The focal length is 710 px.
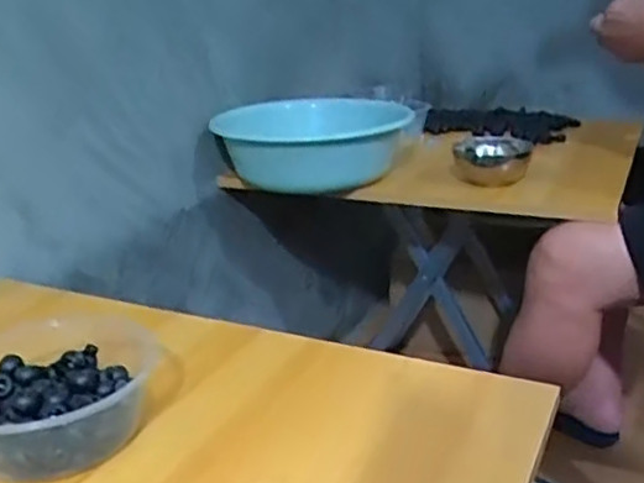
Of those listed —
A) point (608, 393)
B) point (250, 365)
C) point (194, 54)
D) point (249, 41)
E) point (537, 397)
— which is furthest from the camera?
point (249, 41)

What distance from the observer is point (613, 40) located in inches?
27.72

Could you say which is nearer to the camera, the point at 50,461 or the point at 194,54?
the point at 50,461

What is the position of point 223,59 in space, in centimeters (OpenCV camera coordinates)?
(-14.7, -27.0, 106.0)

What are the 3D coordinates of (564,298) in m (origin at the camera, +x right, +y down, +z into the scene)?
(0.285, 0.067, 0.842)

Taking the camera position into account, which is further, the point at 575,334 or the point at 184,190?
the point at 184,190

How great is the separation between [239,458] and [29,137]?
0.451 meters

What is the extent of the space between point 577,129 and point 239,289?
1.890 feet

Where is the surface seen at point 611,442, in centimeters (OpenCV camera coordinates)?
(45.5, 31.7, 112.7)

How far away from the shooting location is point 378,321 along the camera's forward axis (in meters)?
1.369

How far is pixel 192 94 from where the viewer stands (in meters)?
0.971

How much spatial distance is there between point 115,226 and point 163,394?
39.9cm

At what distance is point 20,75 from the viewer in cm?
70.6

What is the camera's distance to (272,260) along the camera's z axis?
46.72 inches

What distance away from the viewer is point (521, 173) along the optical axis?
87.4 centimetres

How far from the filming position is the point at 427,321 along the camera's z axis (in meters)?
1.362

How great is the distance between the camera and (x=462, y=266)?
1266 mm

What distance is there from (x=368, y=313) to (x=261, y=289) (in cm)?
25.9

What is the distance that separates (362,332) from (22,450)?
3.173ft

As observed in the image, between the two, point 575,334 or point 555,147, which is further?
point 555,147

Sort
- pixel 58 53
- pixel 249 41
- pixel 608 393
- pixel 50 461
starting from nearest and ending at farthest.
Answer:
pixel 50 461 → pixel 58 53 → pixel 608 393 → pixel 249 41

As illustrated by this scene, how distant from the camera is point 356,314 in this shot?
1353 mm

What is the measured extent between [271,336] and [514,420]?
20.2 cm
